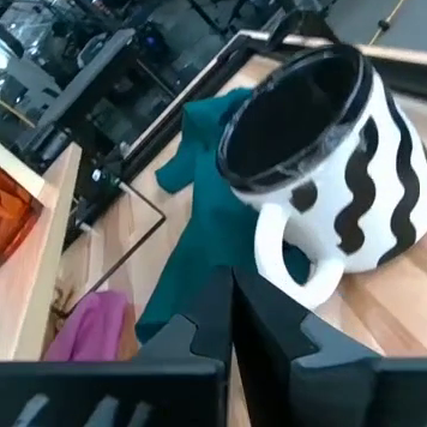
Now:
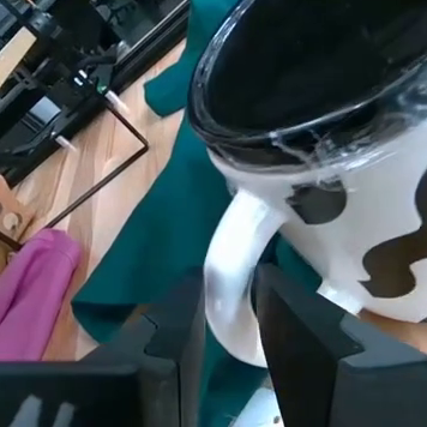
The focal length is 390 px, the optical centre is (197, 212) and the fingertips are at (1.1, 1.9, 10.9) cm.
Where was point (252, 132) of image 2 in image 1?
[265, 169]
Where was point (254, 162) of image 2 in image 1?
[270, 184]
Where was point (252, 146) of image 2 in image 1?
[267, 177]
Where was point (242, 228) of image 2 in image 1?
[271, 224]
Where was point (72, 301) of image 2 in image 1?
[136, 327]
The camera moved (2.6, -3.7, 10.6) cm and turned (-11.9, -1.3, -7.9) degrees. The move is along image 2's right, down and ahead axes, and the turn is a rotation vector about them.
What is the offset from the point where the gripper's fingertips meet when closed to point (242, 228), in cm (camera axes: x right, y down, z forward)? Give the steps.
In image 1: (271, 224)
Lens distortion: small
With the camera's turn undone = (271, 224) rotated by (11.9, 1.3, 7.9) degrees = (284, 153)
Parallax in y = 153 − 228 = -75 px
Pixels from centre = 153 − 212 = -59 px
Depth = (focal length × move down − pixels from centre × move ahead) / parallax = (390 × (-3.7) − (-59) × 10.6) / (-75) = (-1443 − (-625.4)) / (-75) = -817.6 / (-75) = 10.9 cm
Right of the camera = (x − centre x) × depth / focal length = (242 − 197) × 10.9 / 390 = 1.3 cm
Down from the camera = (y − centre y) × depth / focal length = (228 − 212) × 10.9 / 390 = 0.4 cm
Offset = (right, down, depth) − fingertips = (1.3, 0.4, 10.9) − (1.1, 1.9, 10.9) = (0.2, -1.5, 0.0) cm
Between the fingers? maybe
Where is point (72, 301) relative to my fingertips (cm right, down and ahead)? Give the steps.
In image 1: (136, 327)
Lens distortion: small
With the camera's turn undone = (136, 327) rotated by (11.9, 1.3, 7.9) degrees = (138, 235)
Parallax in x = 138 − 72 = 66 px
Pixels from centre = 138 − 197 = -59 px
Depth = (focal length × move right − pixels from centre × move ahead) / parallax = (390 × 2.6 − (-59) × 10.6) / 66 = (1014 − (-625.4)) / 66 = 1639.4 / 66 = 24.8 cm
Right of the camera = (x − centre x) × depth / focal length = (72 − 197) × 24.8 / 390 = -7.9 cm
Down from the camera = (y − centre y) × depth / focal length = (301 − 212) × 24.8 / 390 = 5.7 cm
Offset = (right, down, depth) − fingertips = (-7.9, 5.7, 24.8) − (1.1, 1.9, 10.9) = (-9.0, 3.8, 13.9) cm
Between the fingers? no
